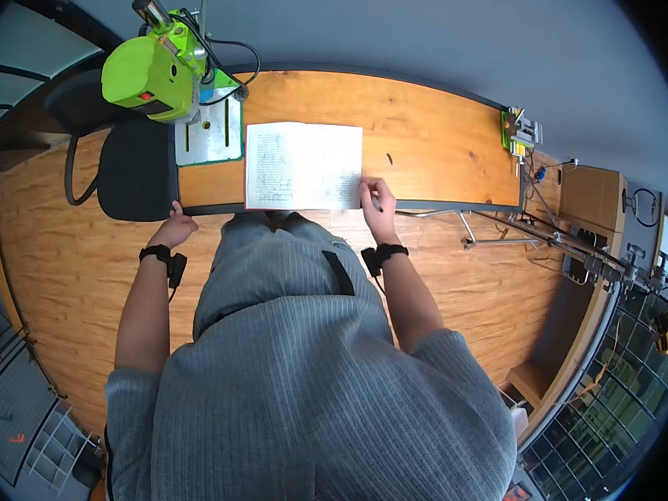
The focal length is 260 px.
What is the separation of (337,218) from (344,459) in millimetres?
1477

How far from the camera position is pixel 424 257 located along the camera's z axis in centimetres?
174.8

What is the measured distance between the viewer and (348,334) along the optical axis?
0.284 meters

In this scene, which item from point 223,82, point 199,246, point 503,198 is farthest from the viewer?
point 199,246

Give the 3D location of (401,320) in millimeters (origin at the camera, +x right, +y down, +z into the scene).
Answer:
(135, 138, 484)

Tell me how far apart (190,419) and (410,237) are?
162.2cm

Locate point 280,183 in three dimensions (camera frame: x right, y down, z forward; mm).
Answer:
(-126, -160, 586)

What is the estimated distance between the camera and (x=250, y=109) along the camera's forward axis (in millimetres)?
548

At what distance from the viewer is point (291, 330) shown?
0.271 m

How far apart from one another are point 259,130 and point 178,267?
36.4 centimetres

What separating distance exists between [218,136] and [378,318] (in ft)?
1.720

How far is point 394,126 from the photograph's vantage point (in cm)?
63.5

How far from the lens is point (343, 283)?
39.3 cm

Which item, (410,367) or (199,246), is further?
(199,246)

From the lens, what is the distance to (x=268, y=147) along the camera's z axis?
1.836 ft

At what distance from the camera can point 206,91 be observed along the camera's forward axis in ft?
1.550

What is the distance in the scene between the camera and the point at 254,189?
59.5 cm

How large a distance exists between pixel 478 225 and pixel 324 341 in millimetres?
1922

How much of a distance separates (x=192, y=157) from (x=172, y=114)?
0.269 meters

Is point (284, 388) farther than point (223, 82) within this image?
No

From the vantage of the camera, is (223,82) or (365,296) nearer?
(365,296)

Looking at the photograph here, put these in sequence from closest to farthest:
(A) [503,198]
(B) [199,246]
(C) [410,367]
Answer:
(C) [410,367] < (A) [503,198] < (B) [199,246]

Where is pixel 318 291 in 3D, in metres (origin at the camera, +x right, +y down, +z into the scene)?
(-0.023, 0.059, 0.371)
